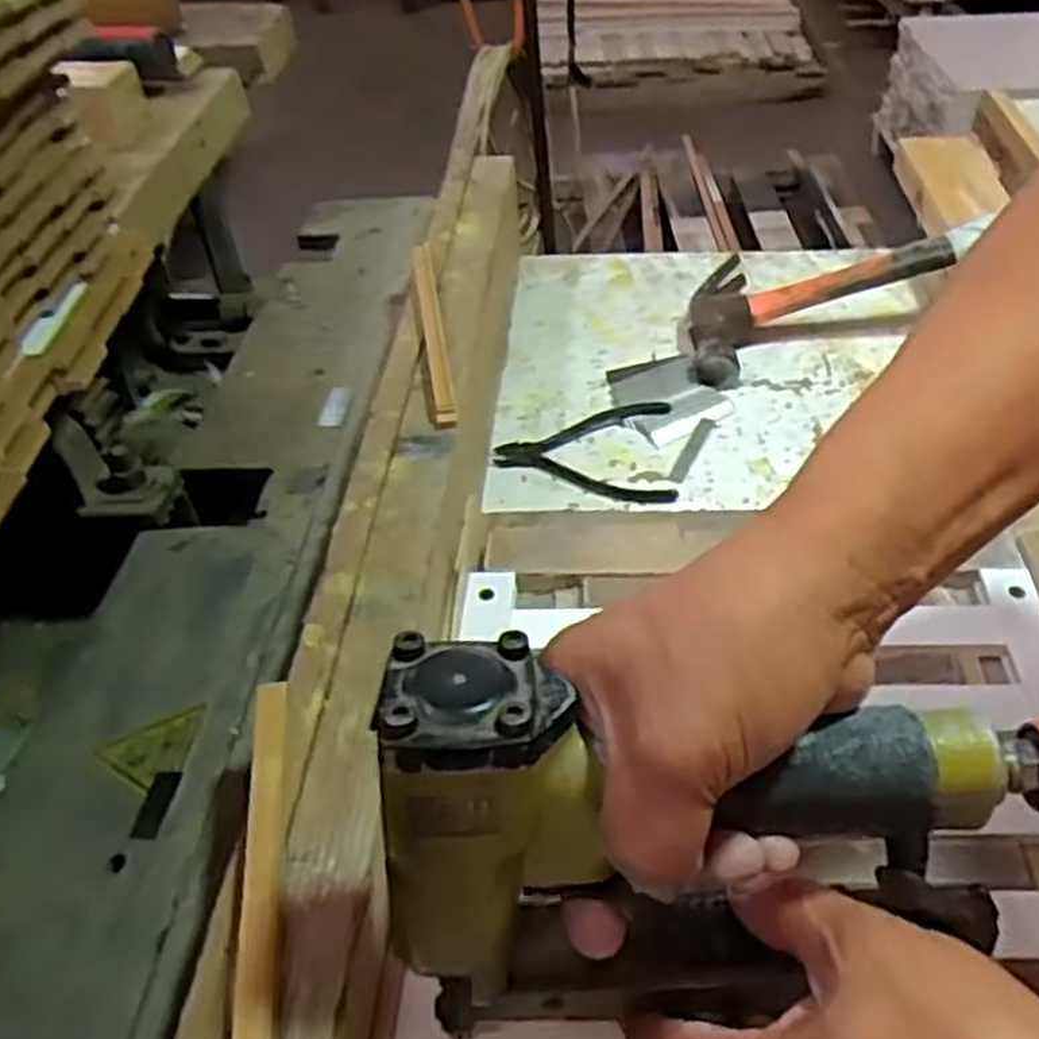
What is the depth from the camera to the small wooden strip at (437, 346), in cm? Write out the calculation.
Opposite edges: (420, 246), (447, 428)
True span across the line of sight ≈ 10.7 cm
Apparent span = √((447 - 420)² + (428 - 246)²) = 184 px
Focal length ≈ 970 px
Distance from the camera = focal length · true span / apparent span = 970 · 10.7 / 184 = 56.4 cm
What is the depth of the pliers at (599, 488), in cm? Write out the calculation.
Opposite edges: (493, 452), (677, 495)
True span across the line of sight ≈ 11.8 cm
Apparent span = √((677 - 493)² + (495 - 452)²) = 189 px
Distance from the camera = focal length · true span / apparent span = 970 · 11.8 / 189 = 60.6 cm
